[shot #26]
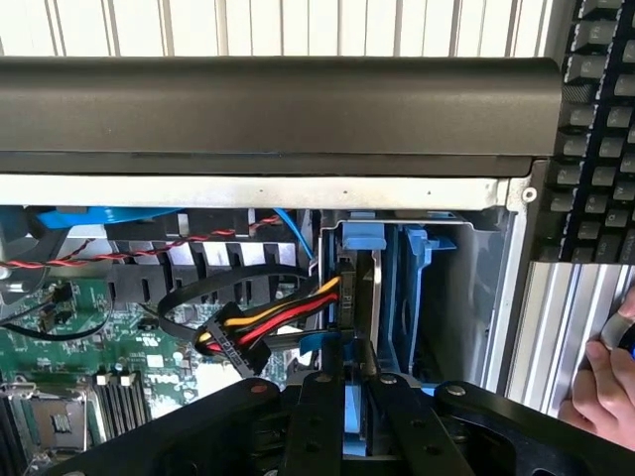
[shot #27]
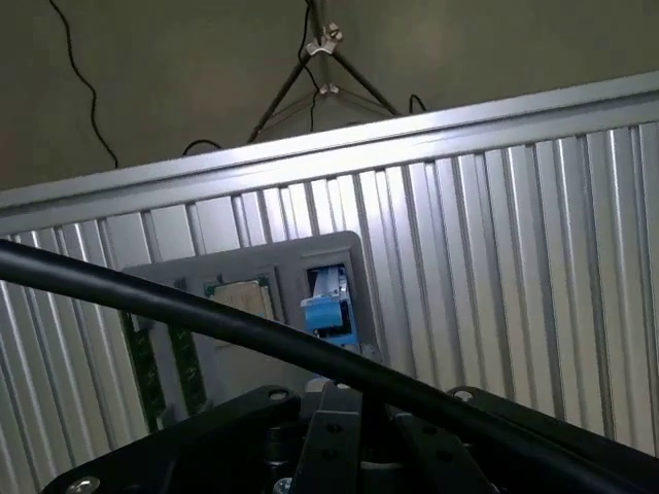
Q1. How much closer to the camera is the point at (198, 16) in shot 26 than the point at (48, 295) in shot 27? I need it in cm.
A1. 8.1 cm

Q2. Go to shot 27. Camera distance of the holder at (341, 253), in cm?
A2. 30.8 cm

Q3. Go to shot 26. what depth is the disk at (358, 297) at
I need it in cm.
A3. 16.6 cm

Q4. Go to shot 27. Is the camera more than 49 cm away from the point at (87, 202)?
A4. No

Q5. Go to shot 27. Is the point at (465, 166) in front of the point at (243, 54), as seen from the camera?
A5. Yes

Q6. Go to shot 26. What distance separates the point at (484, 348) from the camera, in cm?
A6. 16.5 cm

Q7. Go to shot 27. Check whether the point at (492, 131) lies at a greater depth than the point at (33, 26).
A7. No

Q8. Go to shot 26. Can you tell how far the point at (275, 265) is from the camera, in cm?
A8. 21.9 cm

